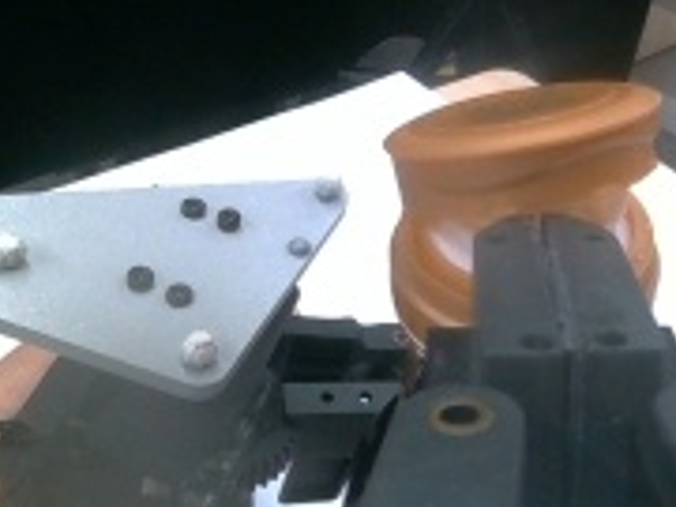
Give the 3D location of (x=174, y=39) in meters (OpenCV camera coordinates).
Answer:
(-0.192, -0.259, 1.018)

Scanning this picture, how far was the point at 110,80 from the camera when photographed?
39.79 inches

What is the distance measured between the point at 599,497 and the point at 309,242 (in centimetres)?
7.9

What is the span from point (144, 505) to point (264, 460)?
3.0 centimetres

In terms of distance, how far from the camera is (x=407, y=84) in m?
0.596

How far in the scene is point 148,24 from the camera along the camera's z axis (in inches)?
39.05

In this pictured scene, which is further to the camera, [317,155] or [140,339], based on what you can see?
[317,155]

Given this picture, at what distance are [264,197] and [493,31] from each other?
117.5cm

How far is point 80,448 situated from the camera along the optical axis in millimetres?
164

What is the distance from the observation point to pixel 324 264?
45.8 cm

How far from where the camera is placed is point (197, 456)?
0.163 meters

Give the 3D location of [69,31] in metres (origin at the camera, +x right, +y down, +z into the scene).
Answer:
(-0.292, -0.247, 0.954)

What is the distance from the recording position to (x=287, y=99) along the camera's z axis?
115.0 cm

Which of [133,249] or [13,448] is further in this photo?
[13,448]

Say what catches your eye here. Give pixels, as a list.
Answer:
- cap (523, 148)

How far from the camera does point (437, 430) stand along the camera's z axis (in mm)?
68

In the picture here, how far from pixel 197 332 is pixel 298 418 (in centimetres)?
6.8
